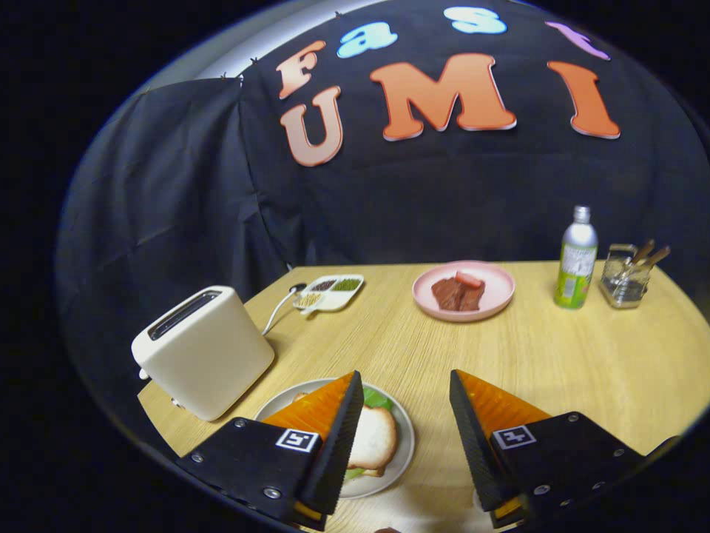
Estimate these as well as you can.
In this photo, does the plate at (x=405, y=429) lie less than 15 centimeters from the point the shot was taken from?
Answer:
no
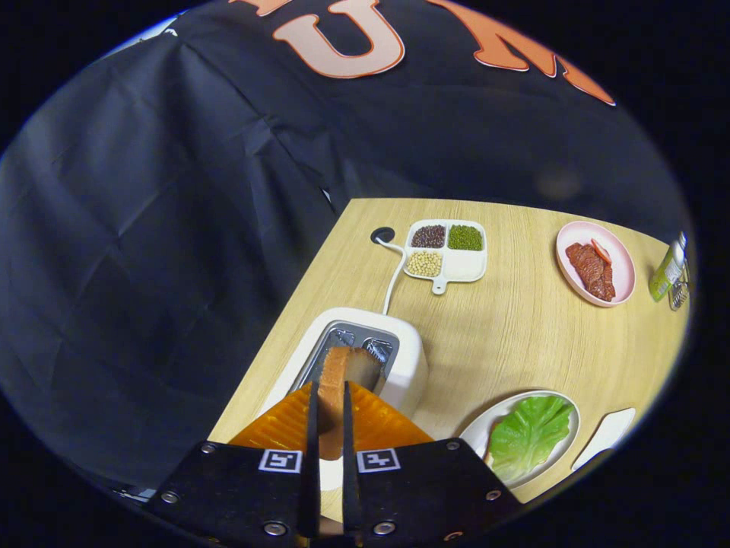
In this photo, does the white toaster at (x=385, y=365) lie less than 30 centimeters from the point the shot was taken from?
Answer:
yes
